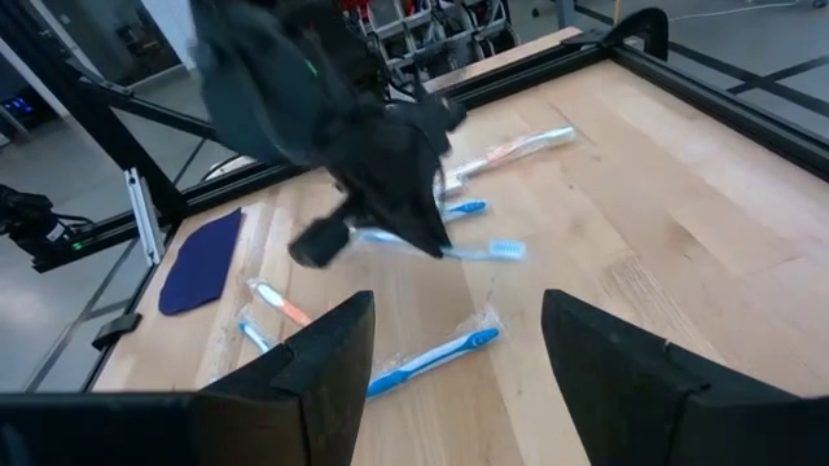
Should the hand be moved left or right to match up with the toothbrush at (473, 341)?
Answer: right
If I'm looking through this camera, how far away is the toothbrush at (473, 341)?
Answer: 323 millimeters
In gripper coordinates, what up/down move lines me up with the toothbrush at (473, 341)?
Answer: 135 millimeters down
